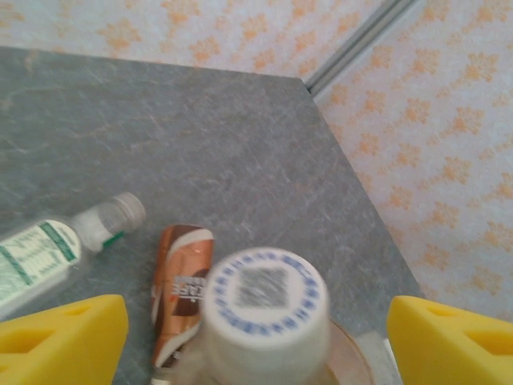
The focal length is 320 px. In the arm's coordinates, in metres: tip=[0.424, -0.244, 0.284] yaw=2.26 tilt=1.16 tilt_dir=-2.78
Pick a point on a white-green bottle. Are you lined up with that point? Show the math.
White-green bottle: pixel (45, 254)
Going straight down, the gripper lands at: (256, 309)
Offset right in the image ~ -0.059 m
Offset up in the image ~ 0.075 m
Image right, in the arm's axes = (cos(yaw), sin(yaw)) = (cos(2.26), sin(2.26)) = (-0.636, 0.772)
Image up, in the arm's axes = (-sin(yaw), cos(yaw)) = (-0.772, -0.636)
Move = offset right * image right + offset up * image up = -0.059 * (-0.636, 0.772) + 0.075 * (-0.772, -0.636) = (-0.020, -0.093) m
Target = tip + move = (0.424, -0.244) + (-0.020, -0.093) = (0.404, -0.337) m
Length of the move = sqrt((-0.020)**2 + (-0.093)**2) = 0.095 m
Lined up (within 0.02 m)? 0.095 >= 0.02, so no
